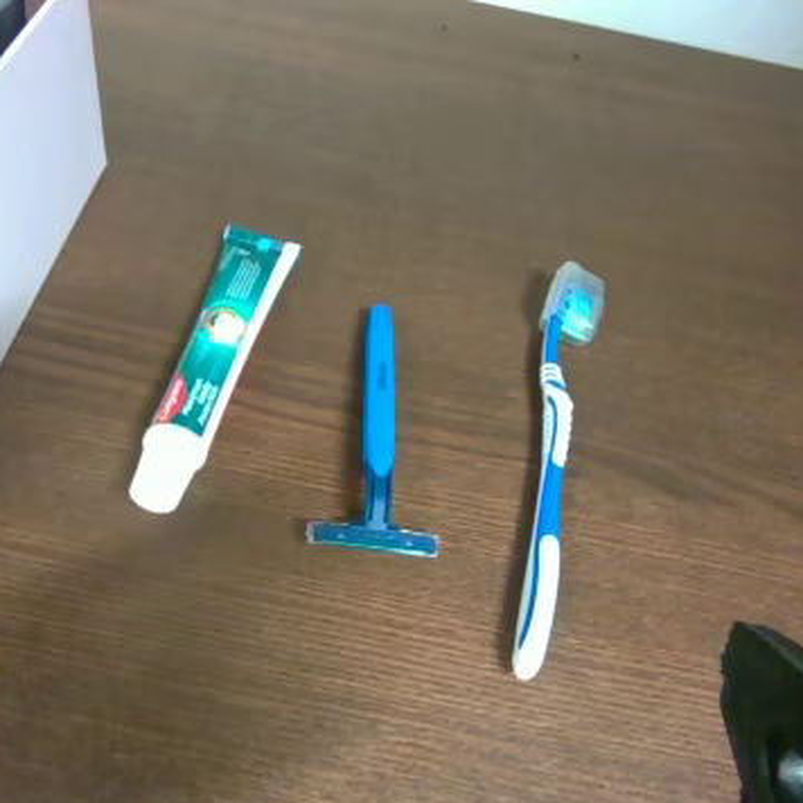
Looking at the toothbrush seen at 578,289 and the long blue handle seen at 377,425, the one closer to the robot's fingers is the long blue handle.
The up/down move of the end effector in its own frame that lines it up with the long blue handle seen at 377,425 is 4.3 cm down.
